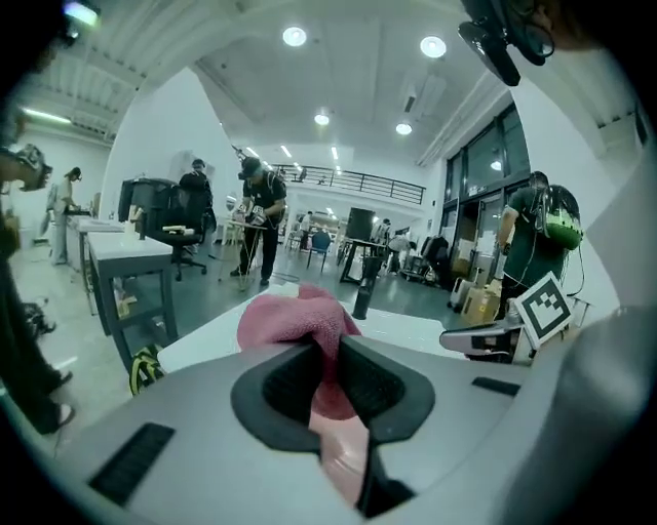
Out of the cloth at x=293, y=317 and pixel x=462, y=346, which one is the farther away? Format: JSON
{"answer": "pixel x=462, y=346"}
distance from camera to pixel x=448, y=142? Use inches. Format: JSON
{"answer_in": 136.0}
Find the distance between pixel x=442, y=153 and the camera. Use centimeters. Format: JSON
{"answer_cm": 387.3}
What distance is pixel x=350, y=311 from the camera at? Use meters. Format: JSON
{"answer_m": 0.466}
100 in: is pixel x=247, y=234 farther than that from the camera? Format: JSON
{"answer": false}
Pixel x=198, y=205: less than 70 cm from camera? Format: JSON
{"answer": false}
